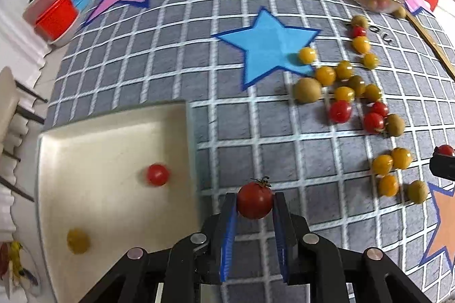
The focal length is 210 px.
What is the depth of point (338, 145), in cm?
19.4
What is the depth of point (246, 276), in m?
0.159
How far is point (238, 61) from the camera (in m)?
0.214
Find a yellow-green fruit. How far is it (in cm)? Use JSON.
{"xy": [306, 91], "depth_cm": 18.5}
